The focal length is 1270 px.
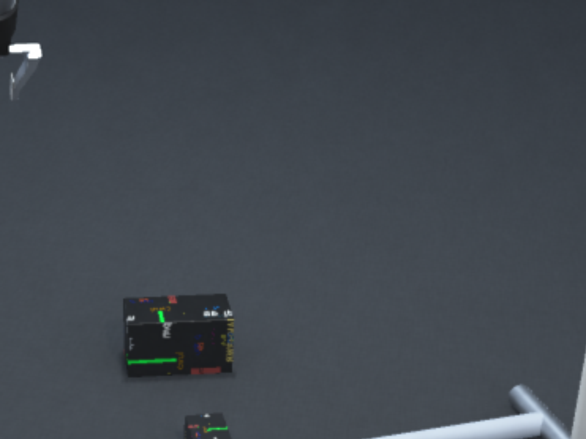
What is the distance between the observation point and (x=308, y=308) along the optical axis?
1.643 meters

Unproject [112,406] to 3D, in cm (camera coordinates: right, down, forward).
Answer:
(-20.2, 21.1, 142.0)

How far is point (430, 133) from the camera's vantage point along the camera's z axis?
2.200 m

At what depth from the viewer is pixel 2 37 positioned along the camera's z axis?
130.3 cm

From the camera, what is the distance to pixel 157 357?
4.818 ft

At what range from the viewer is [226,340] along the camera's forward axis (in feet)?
4.845

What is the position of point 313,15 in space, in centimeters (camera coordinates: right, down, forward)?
(4.6, -44.9, 279.0)

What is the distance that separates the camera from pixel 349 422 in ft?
4.679

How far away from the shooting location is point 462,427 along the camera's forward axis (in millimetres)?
1390

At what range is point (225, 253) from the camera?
176.5 cm

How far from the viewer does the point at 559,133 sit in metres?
2.228
